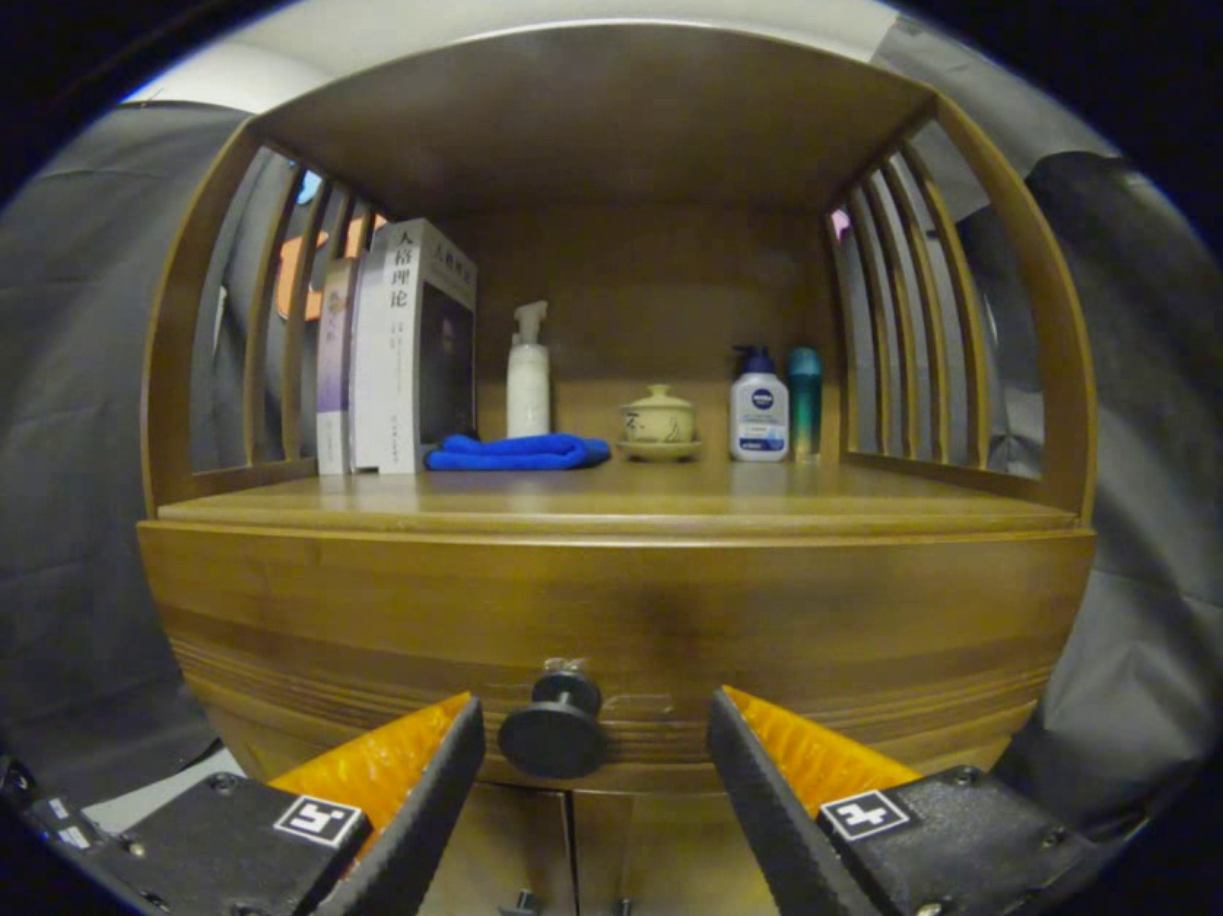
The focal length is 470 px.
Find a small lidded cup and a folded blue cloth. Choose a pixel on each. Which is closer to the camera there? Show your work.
Small lidded cup: pixel (658, 420), depth: about 43.1 cm
Folded blue cloth: pixel (518, 452), depth: about 37.9 cm
Compare the depths: 37.9 < 43.1
Closer to the camera: folded blue cloth
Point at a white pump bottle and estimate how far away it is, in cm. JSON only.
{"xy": [527, 374], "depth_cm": 46.6}
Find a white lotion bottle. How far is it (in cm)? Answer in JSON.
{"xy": [759, 406], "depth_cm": 46.0}
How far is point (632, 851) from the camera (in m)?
0.197
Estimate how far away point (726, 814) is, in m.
0.183
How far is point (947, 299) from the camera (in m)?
0.245
